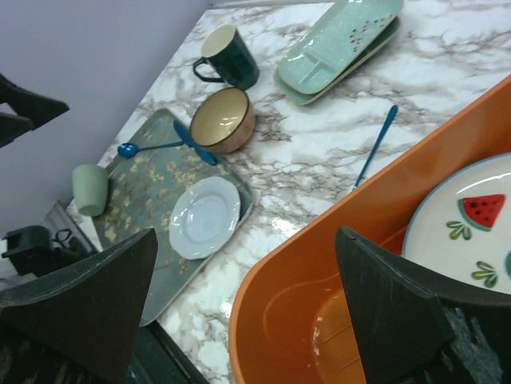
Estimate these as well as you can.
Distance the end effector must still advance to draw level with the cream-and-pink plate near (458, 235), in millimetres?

71 millimetres

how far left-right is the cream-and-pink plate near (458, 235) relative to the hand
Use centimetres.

right by 19.1 centimetres

